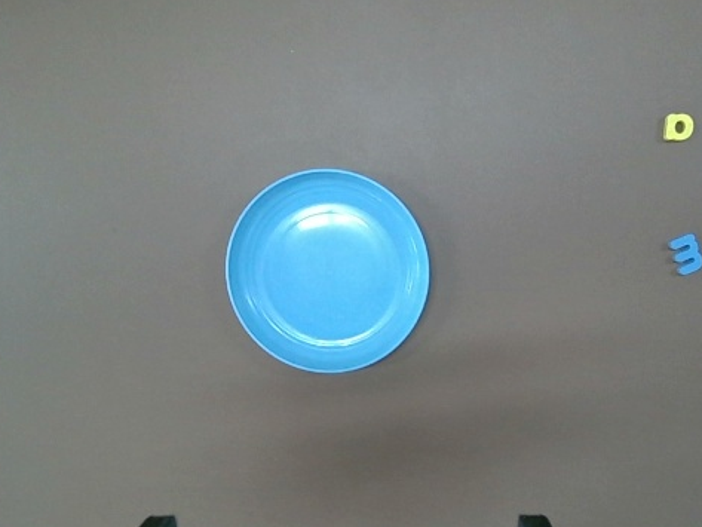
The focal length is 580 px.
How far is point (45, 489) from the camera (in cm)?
62.7
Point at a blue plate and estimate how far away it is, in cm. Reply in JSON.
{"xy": [327, 253], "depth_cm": 57.1}
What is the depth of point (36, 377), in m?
0.608
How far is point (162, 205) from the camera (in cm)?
57.5
